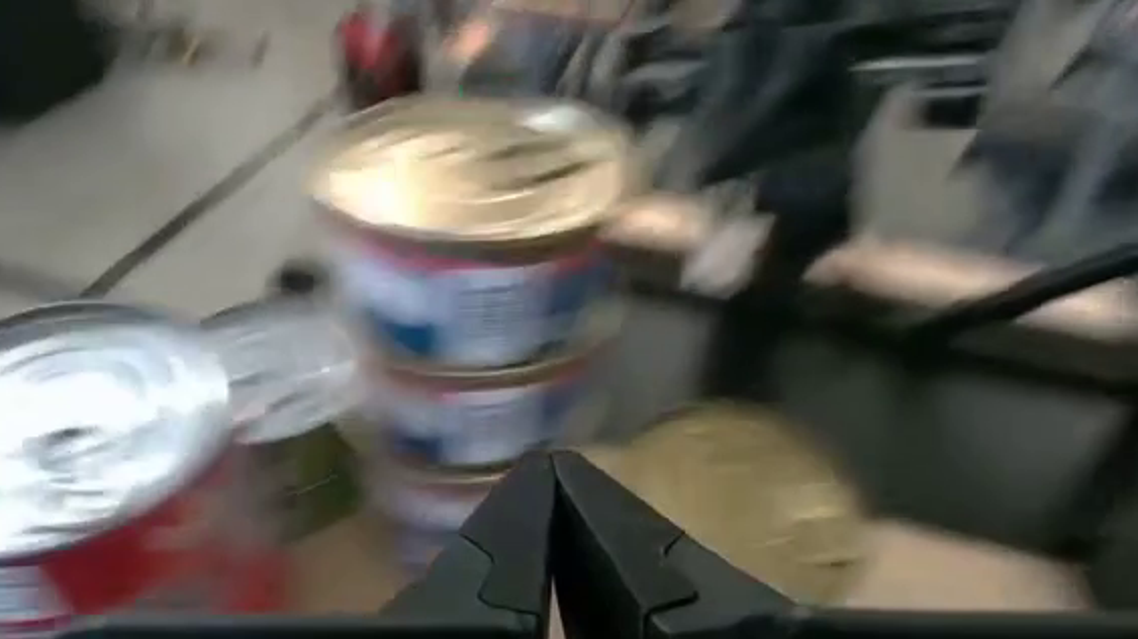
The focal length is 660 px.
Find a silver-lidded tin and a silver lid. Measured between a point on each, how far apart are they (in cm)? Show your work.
Silver-lidded tin: pixel (471, 189), depth ~ 15.9 cm
Silver lid: pixel (57, 417), depth ~ 15.7 cm
Difference in the image plane ~ 11.5 cm
Depth difference = 15.9 - 15.7 = 0.2 cm
Distance = sqrt(difference in the image plane**2 + depth difference**2) = sqrt(11.5**2 + 0.2**2) = 11.5 cm
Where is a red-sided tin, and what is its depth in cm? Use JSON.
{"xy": [53, 518], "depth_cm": 13.9}
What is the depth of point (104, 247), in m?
2.070
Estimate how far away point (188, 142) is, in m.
2.550
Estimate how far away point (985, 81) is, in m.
0.281
